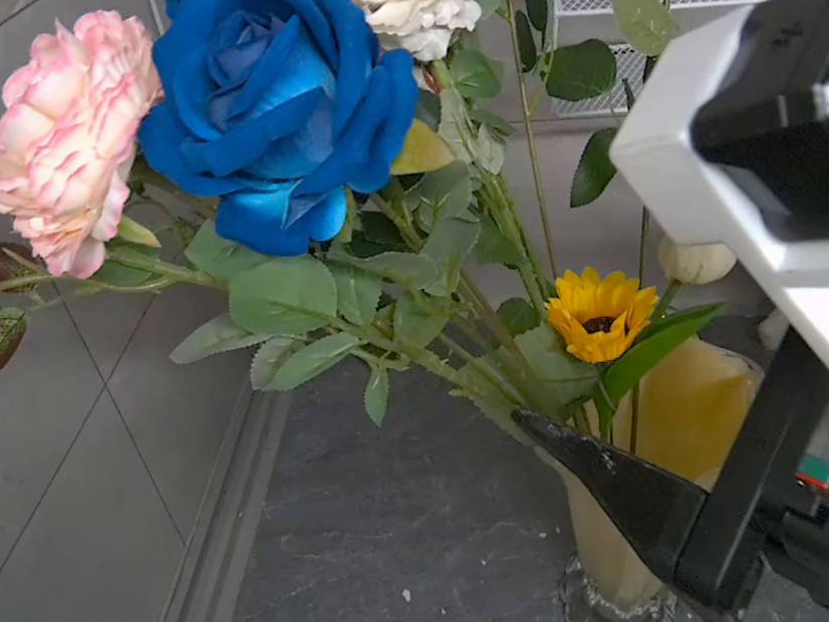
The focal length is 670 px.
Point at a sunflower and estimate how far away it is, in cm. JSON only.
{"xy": [599, 307], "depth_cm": 42.0}
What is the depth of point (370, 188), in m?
0.192
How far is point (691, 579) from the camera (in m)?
0.147
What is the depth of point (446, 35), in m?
0.331
